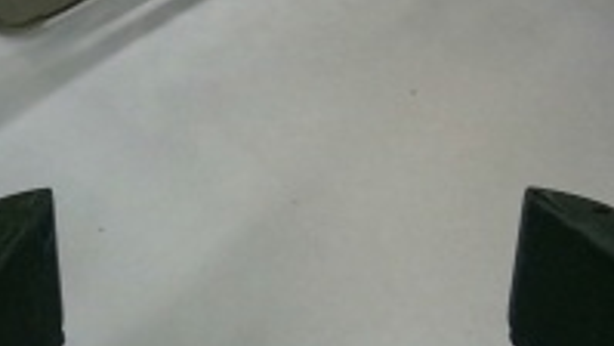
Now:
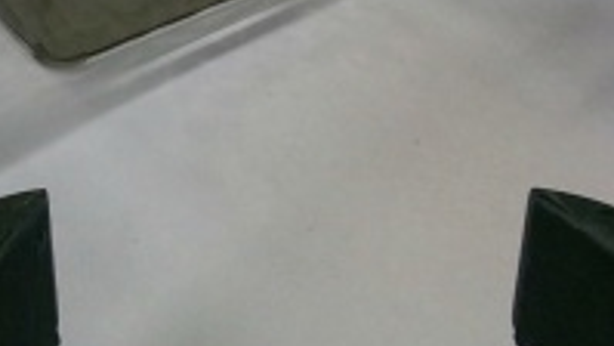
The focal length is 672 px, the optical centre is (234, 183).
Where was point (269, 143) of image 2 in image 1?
[250, 105]
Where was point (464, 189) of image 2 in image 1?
[466, 144]
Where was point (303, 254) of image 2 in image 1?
[287, 232]
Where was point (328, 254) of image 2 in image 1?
[315, 230]
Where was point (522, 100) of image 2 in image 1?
[533, 34]
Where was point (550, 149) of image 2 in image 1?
[563, 90]
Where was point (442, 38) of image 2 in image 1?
out of view
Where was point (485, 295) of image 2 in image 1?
[488, 264]
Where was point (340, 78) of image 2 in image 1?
[329, 23]
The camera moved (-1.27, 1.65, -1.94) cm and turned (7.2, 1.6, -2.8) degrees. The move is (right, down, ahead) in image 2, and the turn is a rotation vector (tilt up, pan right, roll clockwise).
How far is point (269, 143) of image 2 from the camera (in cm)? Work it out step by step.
In image 1: (250, 105)
Lens distortion: small
With the camera's turn undone = (250, 105) rotated by (-7.2, -1.6, 2.8) degrees = (233, 190)
Shift in y = 190 - 143 = 47 px
Pixels from centre = 190 - 183 = 7 px
Depth = (focal length · move down - pixels from centre · move ahead) / shift = (672 · 1.65 - 7 · (-1.94)) / 47 = (1108.8 - (-13.58)) / 47 = 1122.38 / 47 = 23.9 cm
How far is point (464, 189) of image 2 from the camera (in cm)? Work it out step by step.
In image 1: (466, 144)
Lens distortion: small
With the camera's turn undone = (466, 144) rotated by (-7.2, -1.6, 2.8) degrees = (445, 239)
Shift in y = 239 - 189 = 50 px
Pixels from centre = 239 - 183 = 56 px
Depth = (focal length · move down - pixels from centre · move ahead) / shift = (672 · 1.65 - 56 · (-1.94)) / 50 = (1108.8 - (-108.64)) / 50 = 1217.44 / 50 = 24.3 cm
